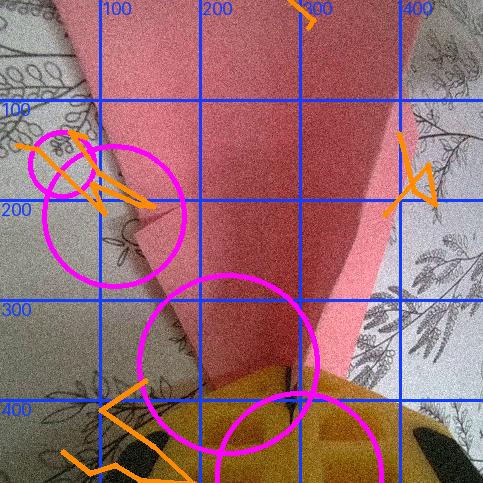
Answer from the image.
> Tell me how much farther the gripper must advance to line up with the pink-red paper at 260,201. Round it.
2 cm
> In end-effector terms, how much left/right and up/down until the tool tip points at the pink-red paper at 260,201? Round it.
Left 1 cm, then up 4 cm
